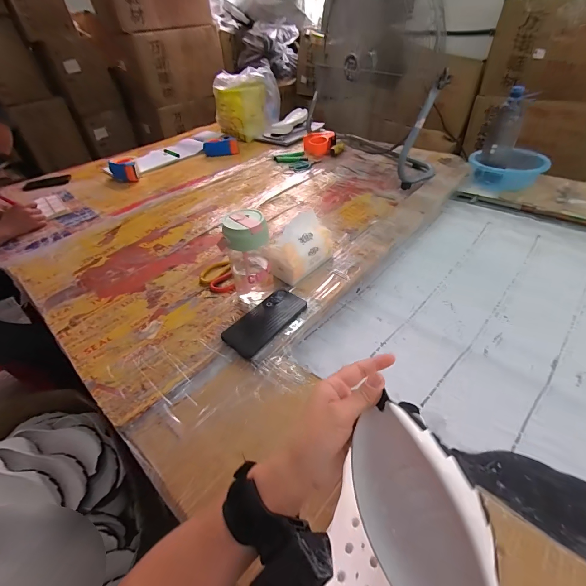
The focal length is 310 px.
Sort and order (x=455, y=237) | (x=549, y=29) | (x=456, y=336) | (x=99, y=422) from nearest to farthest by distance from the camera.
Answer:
(x=456, y=336), (x=99, y=422), (x=455, y=237), (x=549, y=29)

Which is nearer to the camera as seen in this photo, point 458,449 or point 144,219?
point 458,449

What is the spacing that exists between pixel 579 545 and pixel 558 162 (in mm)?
1907

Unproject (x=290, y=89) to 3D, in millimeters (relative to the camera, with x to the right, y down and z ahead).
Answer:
(-19, -1527, 2340)

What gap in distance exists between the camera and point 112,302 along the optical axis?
691 millimetres

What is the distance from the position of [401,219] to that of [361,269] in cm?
24.3

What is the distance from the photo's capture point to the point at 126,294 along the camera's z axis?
0.698m

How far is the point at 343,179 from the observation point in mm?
1095

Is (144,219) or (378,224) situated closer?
(378,224)

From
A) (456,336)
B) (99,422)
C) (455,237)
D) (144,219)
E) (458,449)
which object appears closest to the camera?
(458,449)

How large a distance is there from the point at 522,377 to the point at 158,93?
98.07 inches

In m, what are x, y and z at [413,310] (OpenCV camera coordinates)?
(0.261, 0.039, 0.677)

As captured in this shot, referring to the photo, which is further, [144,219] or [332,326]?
[144,219]

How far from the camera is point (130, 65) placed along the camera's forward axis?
6.715 feet

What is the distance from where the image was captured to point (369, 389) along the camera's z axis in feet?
0.853

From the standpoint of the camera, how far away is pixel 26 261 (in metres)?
0.842

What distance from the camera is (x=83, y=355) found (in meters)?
0.584

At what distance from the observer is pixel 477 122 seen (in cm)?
170.7

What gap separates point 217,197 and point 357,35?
712 millimetres

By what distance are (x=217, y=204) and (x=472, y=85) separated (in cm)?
164.2

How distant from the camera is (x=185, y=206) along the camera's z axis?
3.330ft

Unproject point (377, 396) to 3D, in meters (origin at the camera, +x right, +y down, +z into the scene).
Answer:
(0.070, 0.086, 0.259)

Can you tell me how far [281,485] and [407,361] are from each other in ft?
1.316
